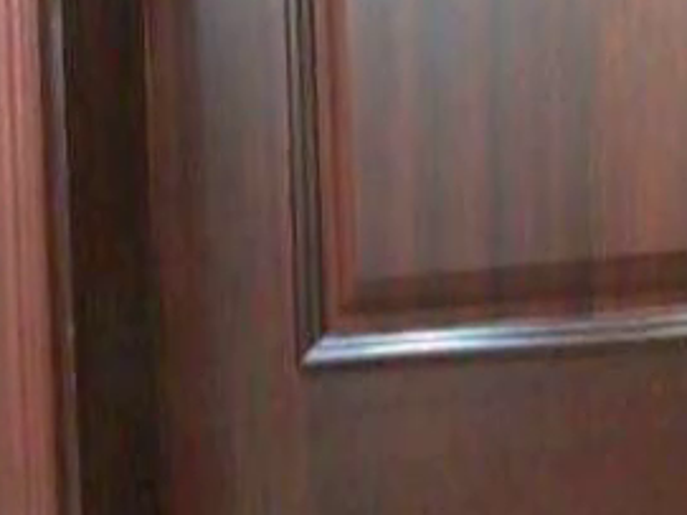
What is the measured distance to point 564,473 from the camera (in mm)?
557

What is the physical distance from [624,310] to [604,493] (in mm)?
96

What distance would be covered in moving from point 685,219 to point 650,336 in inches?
2.54

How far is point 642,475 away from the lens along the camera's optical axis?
0.537m

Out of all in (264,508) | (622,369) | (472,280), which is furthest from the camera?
(264,508)

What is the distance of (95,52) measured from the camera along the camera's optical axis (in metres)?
0.624

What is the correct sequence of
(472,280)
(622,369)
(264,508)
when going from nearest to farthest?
1. (622,369)
2. (472,280)
3. (264,508)

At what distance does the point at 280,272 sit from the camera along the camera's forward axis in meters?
0.640

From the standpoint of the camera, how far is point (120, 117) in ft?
2.112

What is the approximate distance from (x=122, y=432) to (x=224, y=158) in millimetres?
173

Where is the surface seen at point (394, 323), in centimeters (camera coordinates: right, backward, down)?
(3.9, -60.8, 3.7)

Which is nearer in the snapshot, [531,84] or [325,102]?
[531,84]

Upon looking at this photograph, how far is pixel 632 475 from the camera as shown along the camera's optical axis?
21.24 inches

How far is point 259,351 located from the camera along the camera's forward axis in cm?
64.2

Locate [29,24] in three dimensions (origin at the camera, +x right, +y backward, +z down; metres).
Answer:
(-0.205, -0.588, -0.115)

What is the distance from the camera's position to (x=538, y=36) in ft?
1.913

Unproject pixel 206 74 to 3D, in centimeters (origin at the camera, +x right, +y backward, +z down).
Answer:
(-10.3, -67.0, -10.6)

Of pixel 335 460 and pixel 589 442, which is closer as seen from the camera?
pixel 589 442

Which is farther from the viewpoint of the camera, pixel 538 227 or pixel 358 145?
pixel 358 145

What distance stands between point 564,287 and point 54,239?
0.347 m

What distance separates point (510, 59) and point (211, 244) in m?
0.253

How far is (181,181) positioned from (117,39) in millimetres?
90

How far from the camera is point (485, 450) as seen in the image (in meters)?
0.577
